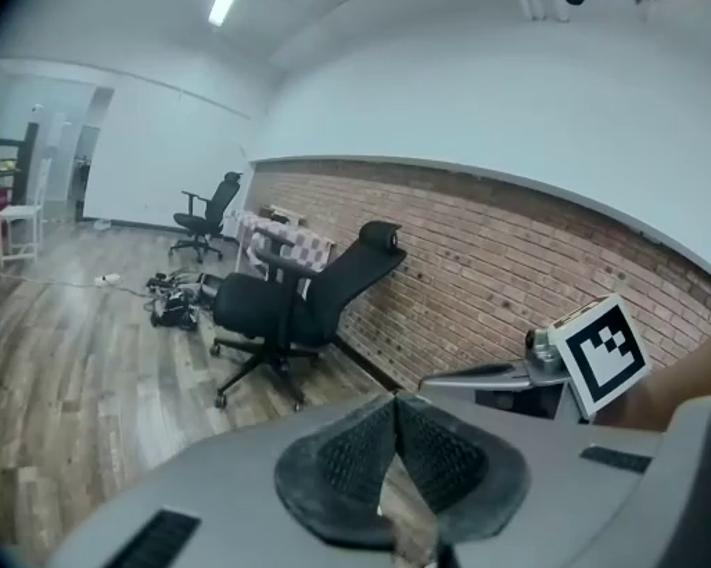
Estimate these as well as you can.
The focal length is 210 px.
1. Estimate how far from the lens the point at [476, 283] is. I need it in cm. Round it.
Roughly 96 cm
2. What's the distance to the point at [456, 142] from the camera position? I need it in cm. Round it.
Roughly 91 cm
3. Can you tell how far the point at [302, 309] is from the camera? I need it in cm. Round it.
Roughly 114 cm
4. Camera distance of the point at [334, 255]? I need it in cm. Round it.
Roughly 170 cm
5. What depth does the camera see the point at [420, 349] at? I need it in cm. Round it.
Roughly 116 cm
